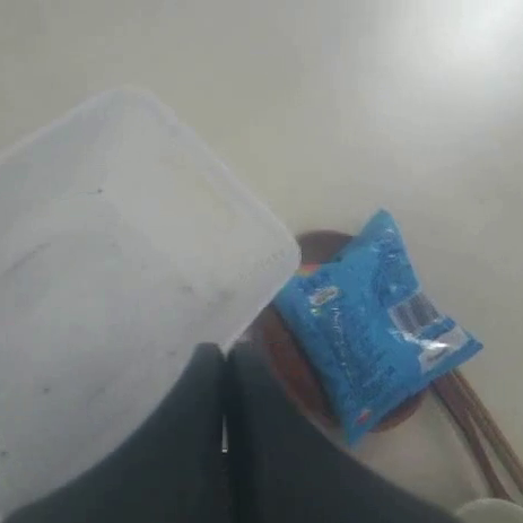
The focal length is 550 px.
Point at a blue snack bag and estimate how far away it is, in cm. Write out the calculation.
Position in the image: (373, 336)
Opposite edges: (325, 264), (415, 393)
Size in pixels = sqrt((415 - 325)**2 + (393 - 264)**2) = 157 px
Actual size ~ 10.4 cm
Distance = focal length * actual size / size in pixels = 550 * 10.4 / 157 = 36.4 cm
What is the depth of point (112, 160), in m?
0.385
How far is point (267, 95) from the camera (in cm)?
49.3
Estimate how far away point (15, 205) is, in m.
0.339
